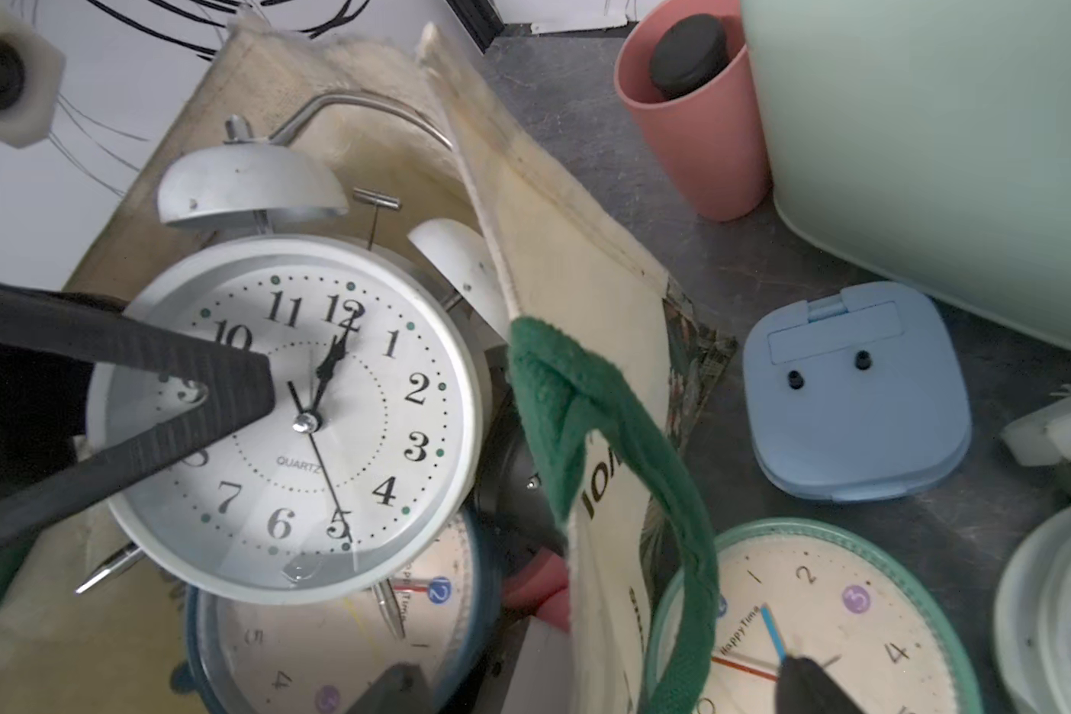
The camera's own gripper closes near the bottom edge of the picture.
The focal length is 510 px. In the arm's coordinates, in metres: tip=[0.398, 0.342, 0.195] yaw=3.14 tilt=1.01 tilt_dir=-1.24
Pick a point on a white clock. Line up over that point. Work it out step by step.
White clock: pixel (308, 505)
Going straight down, the gripper lands at: (761, 678)
Error right in the image ≈ -0.106 m
Error up in the image ≈ 0.045 m
Image right, in the arm's axes = (cos(yaw), sin(yaw)) = (cos(3.14), sin(3.14)) = (-1.000, 0.002)
Image up, in the arm's axes = (-sin(yaw), cos(yaw)) = (-0.002, -1.000)
Move = error right · image right + error up · image up = -0.106 · (-1.000, 0.002) + 0.045 · (-0.002, -1.000) = (0.106, -0.045) m
Goal = tip + move = (0.398, 0.342) + (0.106, -0.045) = (0.504, 0.297) m
Length of the move = √(0.106² + (-0.045)²) = 0.115 m
Already lined up (within 0.02 m)? 0.115 ≥ 0.02, so no
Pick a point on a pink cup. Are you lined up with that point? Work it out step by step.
Pink cup: pixel (700, 130)
Going straight down, the gripper lands at: (761, 678)
Error right in the image ≈ 0.010 m (measured parallel to the ground, though from here the point appears left of the landing spot)
Error up in the image ≈ 0.236 m
Image right, in the arm's axes = (cos(yaw), sin(yaw)) = (cos(3.14), sin(3.14)) = (-1.000, 0.002)
Image up, in the arm's axes = (-sin(yaw), cos(yaw)) = (-0.002, -1.000)
Move = error right · image right + error up · image up = 0.010 · (-1.000, 0.002) + 0.236 · (-0.002, -1.000) = (-0.010, -0.236) m
Goal = tip + move = (0.398, 0.342) + (-0.010, -0.236) = (0.388, 0.106) m
Length of the move = √((-0.010)² + (-0.236)²) = 0.236 m
Lined up (within 0.02 m)? 0.236 ≥ 0.02, so no
